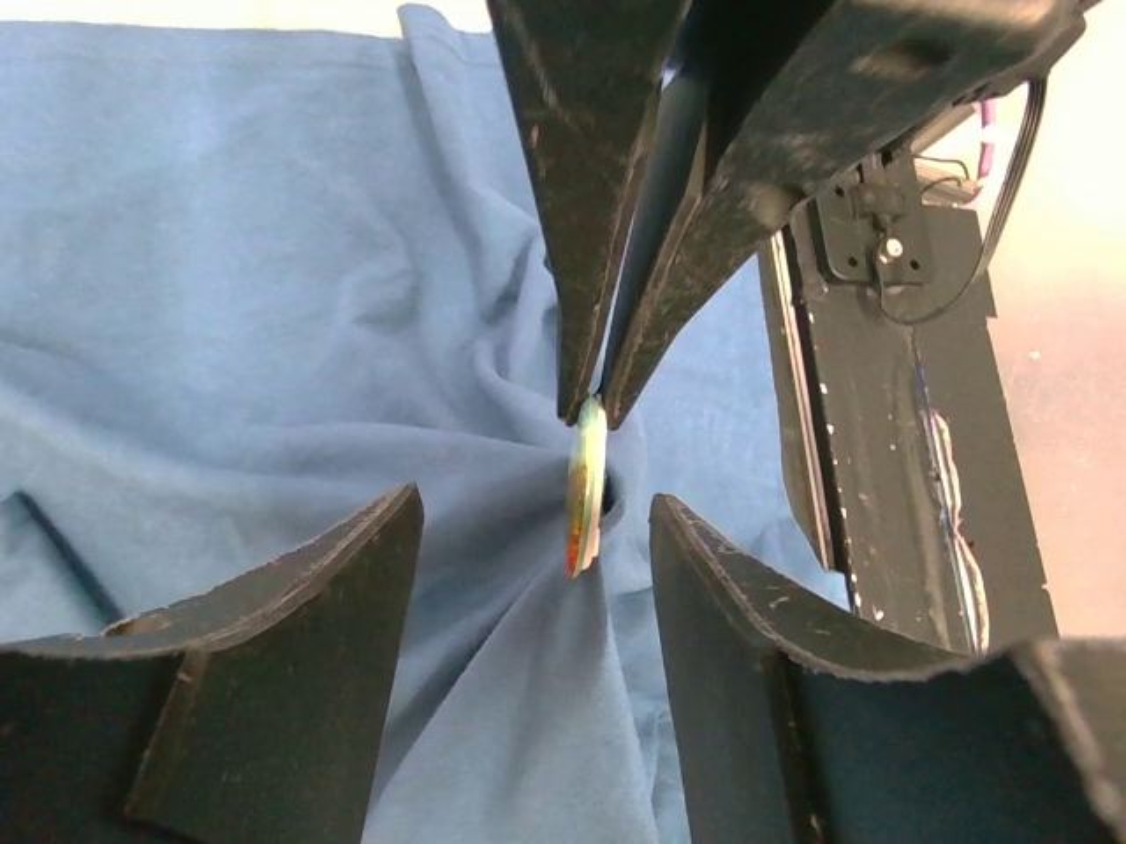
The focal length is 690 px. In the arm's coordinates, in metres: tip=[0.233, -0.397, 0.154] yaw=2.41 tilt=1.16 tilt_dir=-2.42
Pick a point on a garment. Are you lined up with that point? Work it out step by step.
Garment: pixel (278, 294)
Spot straight below the gripper: (497, 532)
Offset right in the image ≈ -0.080 m
Offset up in the image ≈ 0.101 m
Image right, in the arm's axes = (cos(yaw), sin(yaw)) = (cos(2.41), sin(2.41)) = (-0.744, 0.668)
Image up, in the arm's axes = (-sin(yaw), cos(yaw)) = (-0.668, -0.744)
Move = offset right × image right + offset up × image up = -0.080 × (-0.744, 0.668) + 0.101 × (-0.668, -0.744) = (-0.008, -0.129) m
Goal = tip + move = (0.233, -0.397) + (-0.008, -0.129) = (0.225, -0.526) m
Length of the move = √((-0.008)² + (-0.129)²) = 0.129 m
Lined up (within 0.02 m)? 0.129 ≥ 0.02, so no
